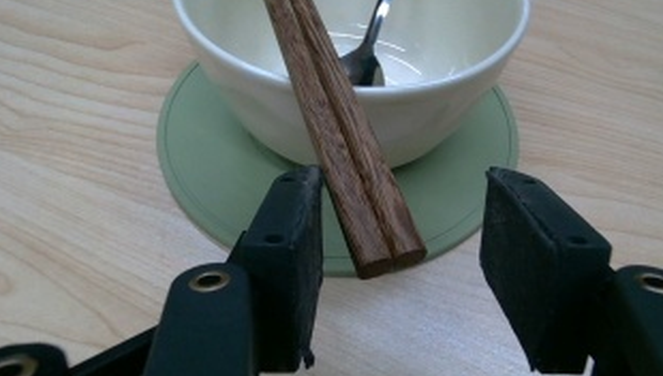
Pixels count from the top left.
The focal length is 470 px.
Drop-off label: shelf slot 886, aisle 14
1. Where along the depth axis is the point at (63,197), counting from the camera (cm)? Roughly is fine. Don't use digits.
nineteen centimetres
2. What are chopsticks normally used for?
picking up food to eat
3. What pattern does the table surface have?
light wood grain
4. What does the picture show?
A black gripper is reaching toward a pair of brown wooden chopsticks resting on a white bowl with a metal spoon in it, on a round green mat on a wooden table.
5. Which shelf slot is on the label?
slot 886
